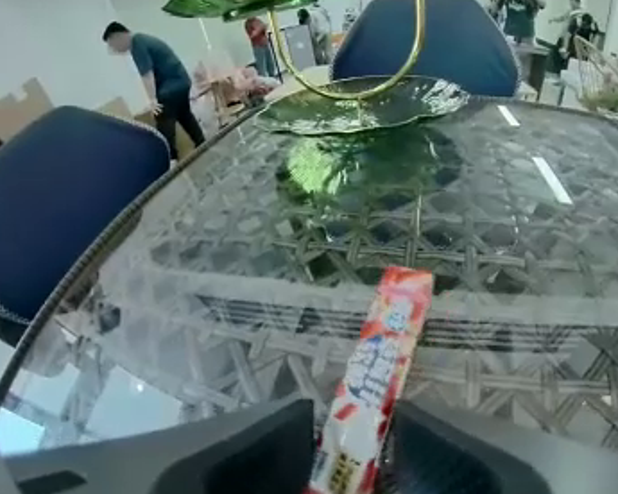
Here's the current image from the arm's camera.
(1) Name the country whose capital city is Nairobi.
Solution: Nairobi is the capital city of Kenya.
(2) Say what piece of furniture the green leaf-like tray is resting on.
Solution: The green tray is resting on a glass-topped table with a woven pattern.
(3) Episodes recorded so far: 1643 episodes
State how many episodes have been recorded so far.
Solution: So far, 1643 episodes have been recorded.
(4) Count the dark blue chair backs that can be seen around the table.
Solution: There are two dark blue chair backs around the table.
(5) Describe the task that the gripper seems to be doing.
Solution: The gripper seems to be picking up or placing a slim red and white packet at the table.
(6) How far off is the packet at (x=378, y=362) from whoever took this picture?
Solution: Close to 0.103 m.
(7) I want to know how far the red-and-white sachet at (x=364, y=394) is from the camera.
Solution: It's about 0.096 m away.
